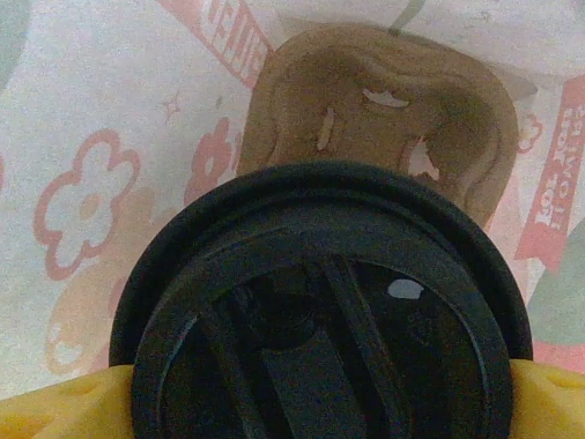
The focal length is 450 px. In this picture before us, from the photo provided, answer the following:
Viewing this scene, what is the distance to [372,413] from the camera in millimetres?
84

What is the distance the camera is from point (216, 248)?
0.084 m

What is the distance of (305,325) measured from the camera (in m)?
0.084

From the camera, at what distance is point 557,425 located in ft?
0.225

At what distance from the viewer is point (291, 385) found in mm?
85

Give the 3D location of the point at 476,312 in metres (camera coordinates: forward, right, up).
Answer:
(0.083, 0.034, -0.017)

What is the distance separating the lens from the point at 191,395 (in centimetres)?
8.8

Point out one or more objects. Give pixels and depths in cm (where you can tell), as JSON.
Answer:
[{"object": "takeout coffee", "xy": [324, 342], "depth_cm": 8.4}, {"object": "brown pulp cup carrier", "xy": [380, 110]}]

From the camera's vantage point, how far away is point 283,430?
8.6 cm

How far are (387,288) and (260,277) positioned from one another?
0.93 inches

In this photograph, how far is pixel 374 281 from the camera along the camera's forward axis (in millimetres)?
83

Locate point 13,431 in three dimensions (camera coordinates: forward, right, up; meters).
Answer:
(0.075, -0.045, -0.034)

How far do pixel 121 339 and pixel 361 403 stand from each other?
52mm

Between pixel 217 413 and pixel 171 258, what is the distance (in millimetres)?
33
